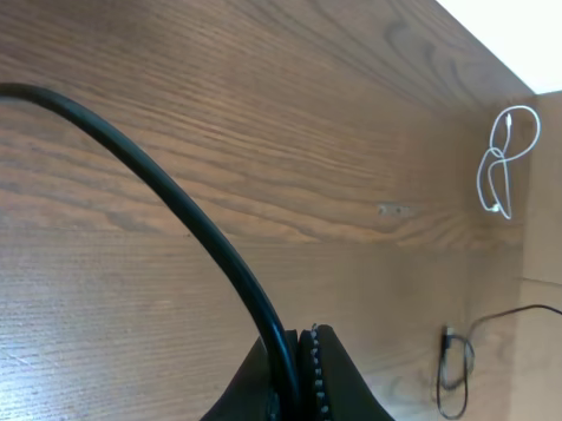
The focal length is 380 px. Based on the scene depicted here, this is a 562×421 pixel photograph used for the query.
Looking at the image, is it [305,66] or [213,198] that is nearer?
[213,198]

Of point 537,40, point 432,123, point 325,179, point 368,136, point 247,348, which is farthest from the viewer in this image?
point 537,40

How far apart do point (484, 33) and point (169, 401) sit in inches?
27.13

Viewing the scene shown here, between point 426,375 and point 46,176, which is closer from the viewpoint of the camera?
point 46,176

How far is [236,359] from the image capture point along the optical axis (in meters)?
0.348

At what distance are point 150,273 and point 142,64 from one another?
0.153 metres

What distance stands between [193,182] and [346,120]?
0.652ft

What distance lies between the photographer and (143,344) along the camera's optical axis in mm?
293

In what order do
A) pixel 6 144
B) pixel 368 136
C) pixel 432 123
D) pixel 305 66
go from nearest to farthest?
pixel 6 144 < pixel 305 66 < pixel 368 136 < pixel 432 123

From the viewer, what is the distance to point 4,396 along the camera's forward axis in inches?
9.44

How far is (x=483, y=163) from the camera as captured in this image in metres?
0.666

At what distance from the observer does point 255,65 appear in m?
0.344

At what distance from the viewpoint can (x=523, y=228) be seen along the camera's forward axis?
81.8 cm

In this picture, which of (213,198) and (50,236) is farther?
(213,198)

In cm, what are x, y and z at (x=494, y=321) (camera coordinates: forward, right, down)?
(73.9, 42.5, 22.1)

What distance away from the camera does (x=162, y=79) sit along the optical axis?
0.953 feet

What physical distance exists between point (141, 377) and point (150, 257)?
9.1 cm

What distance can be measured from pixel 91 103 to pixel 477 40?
0.625 meters

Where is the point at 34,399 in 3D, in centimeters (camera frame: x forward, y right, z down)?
(25.0, -15.7, 12.0)

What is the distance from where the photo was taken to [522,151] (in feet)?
2.596

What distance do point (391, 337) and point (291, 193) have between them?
0.869ft

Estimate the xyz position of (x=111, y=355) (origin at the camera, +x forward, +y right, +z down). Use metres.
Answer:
(0.278, -0.121, 0.104)

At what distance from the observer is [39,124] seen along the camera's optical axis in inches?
9.57
